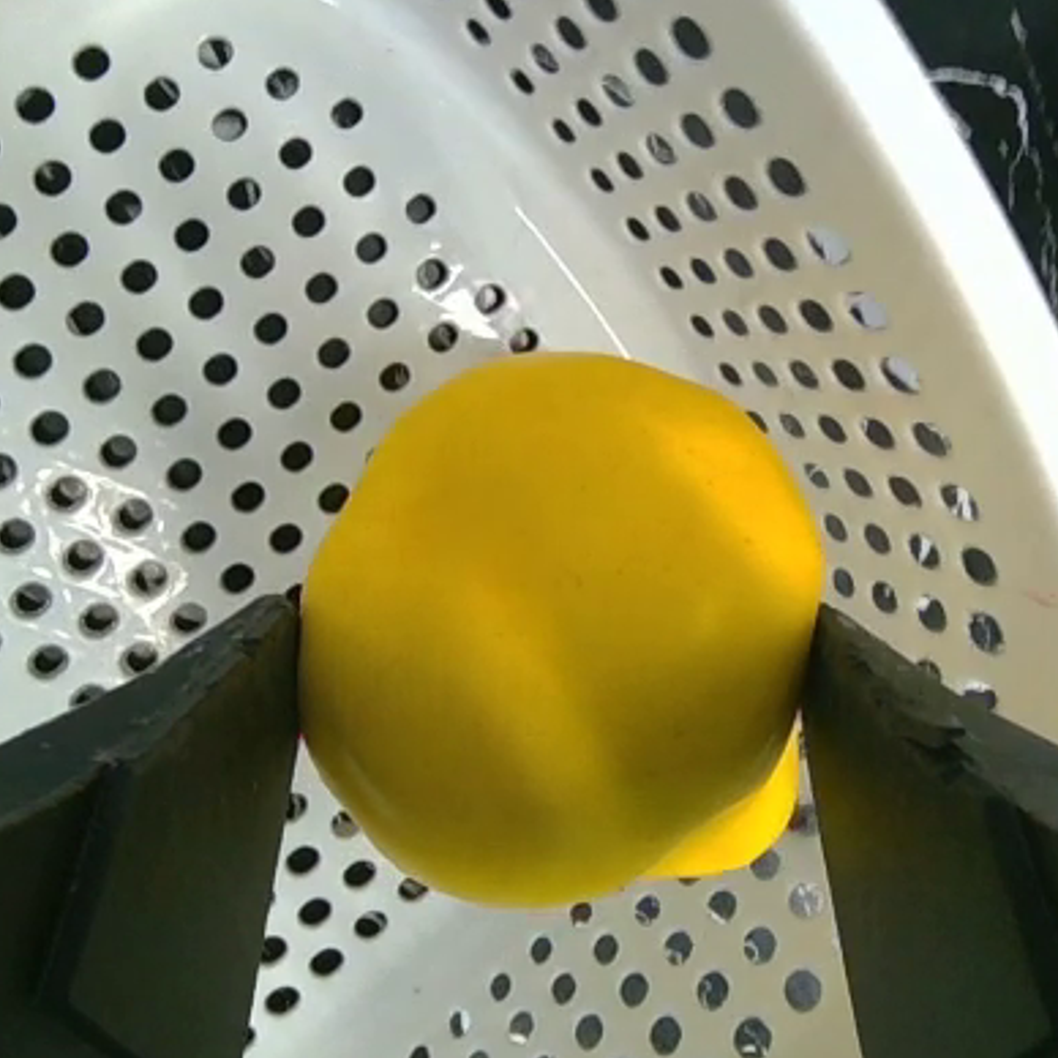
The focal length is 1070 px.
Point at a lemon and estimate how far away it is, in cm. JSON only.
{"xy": [557, 612], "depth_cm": 12.5}
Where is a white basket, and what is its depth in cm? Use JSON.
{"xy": [871, 287], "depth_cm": 15.0}
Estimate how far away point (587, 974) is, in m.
0.210
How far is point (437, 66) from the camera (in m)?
0.192
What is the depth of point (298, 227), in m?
0.196
